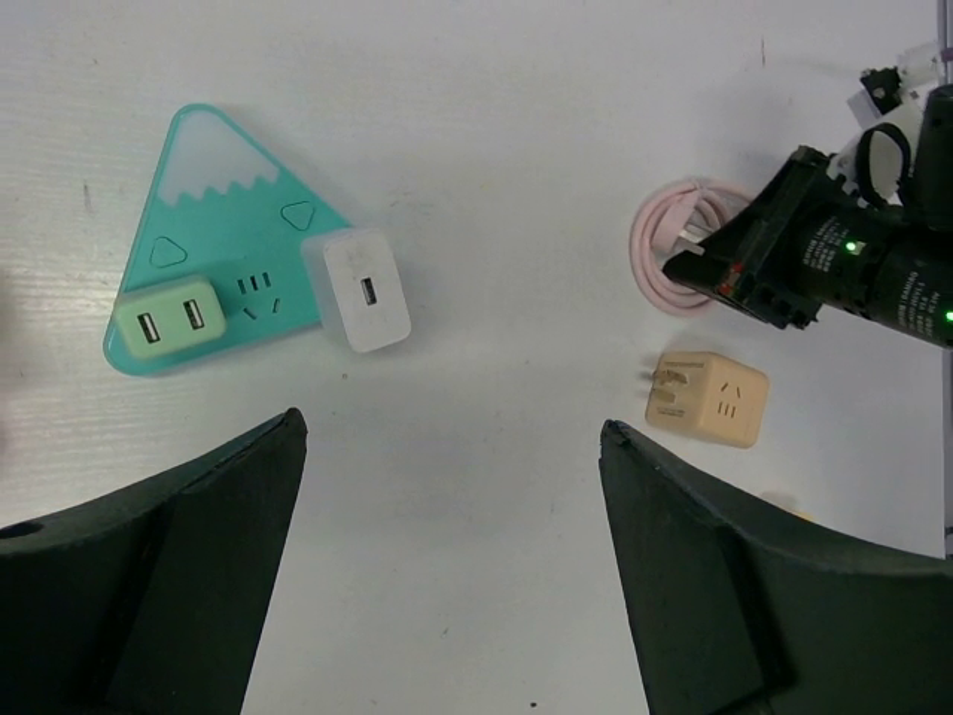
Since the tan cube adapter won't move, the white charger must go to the right in the image to meet it.
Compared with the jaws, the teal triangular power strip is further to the left in the image.
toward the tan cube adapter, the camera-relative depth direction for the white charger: farther
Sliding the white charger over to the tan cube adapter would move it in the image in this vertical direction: down.
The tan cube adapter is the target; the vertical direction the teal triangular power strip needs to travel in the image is down.
